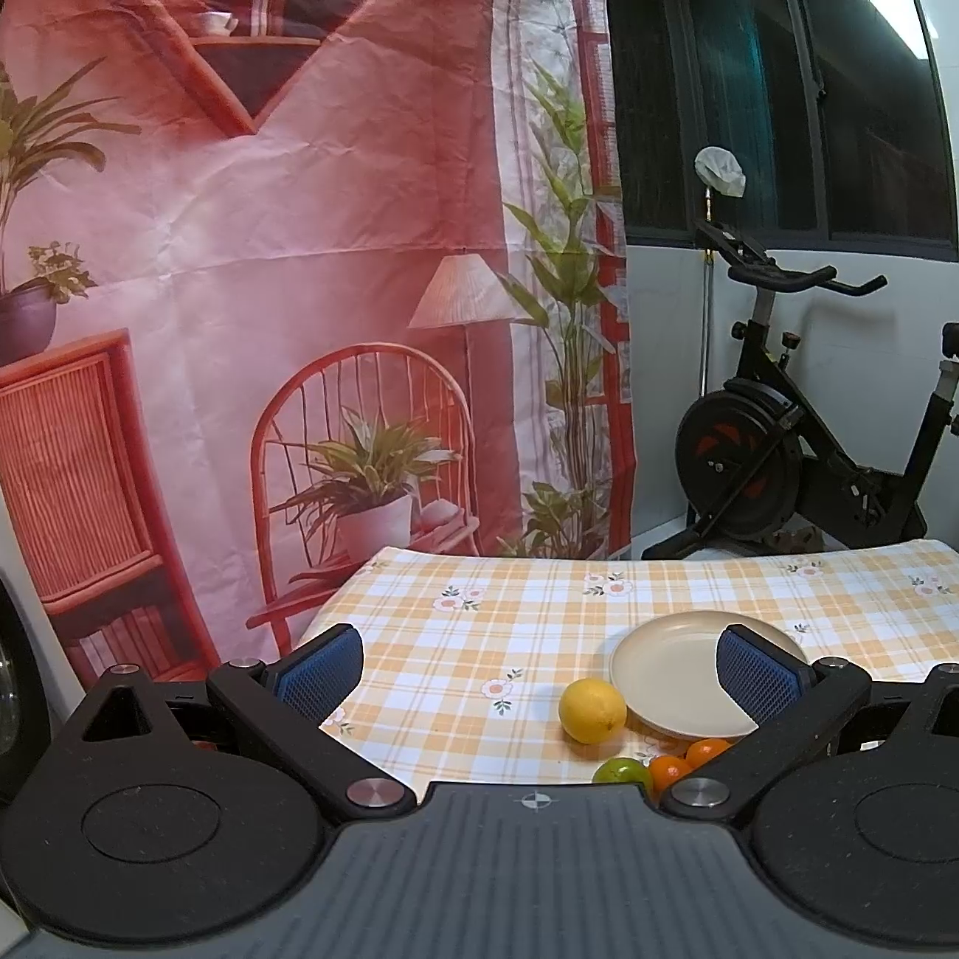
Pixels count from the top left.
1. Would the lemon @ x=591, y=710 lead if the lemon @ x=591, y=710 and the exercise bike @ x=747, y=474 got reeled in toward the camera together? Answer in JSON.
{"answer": "yes"}
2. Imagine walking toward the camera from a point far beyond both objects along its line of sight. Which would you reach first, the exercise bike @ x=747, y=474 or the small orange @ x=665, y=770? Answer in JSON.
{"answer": "the exercise bike"}
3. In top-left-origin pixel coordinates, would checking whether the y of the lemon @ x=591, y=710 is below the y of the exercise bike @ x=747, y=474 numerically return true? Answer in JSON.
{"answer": "no"}
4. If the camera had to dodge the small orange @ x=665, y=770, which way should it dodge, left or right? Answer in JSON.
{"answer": "left"}
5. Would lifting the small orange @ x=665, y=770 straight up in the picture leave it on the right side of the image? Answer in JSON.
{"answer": "yes"}
